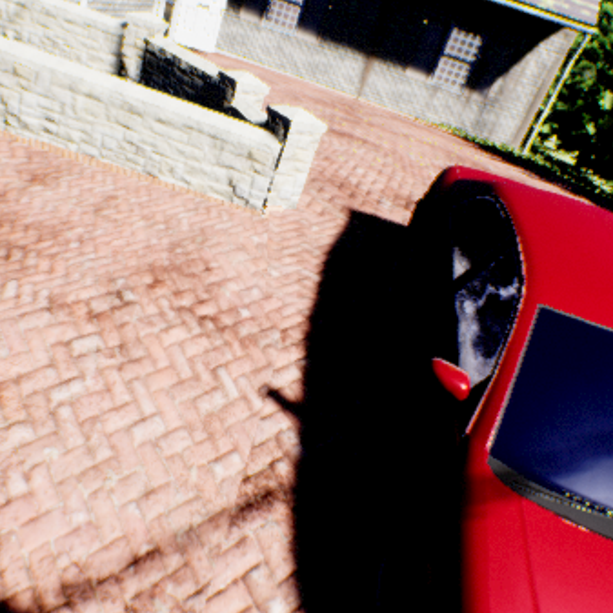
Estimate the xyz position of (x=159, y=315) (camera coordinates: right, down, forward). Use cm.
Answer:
(-112, 6, 430)

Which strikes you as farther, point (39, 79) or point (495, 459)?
point (39, 79)

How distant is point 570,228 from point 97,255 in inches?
138

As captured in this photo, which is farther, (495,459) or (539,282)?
(539,282)

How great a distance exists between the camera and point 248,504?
353cm

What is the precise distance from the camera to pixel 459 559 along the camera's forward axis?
8.82 feet

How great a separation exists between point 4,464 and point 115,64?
21.6 ft

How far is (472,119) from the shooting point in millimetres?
17045

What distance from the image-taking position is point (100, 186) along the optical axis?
5.55 m

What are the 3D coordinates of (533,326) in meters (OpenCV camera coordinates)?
(1.24, 0.11, 3.33)

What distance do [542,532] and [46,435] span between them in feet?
8.68

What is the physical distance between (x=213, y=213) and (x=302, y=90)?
1077 centimetres

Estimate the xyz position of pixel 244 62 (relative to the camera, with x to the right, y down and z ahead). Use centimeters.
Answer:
(-188, -718, 1690)

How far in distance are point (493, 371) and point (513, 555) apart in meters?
0.94

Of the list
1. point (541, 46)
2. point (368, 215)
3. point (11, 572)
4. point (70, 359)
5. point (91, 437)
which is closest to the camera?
point (11, 572)

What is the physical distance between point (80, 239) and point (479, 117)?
14833 mm

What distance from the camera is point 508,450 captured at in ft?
9.84

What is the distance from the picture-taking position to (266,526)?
3.47m

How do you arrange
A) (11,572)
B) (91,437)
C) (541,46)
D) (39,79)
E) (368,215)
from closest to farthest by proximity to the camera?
(11,572), (91,437), (39,79), (368,215), (541,46)

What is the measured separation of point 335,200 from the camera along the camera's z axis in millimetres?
6789

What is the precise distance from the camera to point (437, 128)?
15.9 meters

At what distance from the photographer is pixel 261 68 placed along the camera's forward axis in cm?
1690
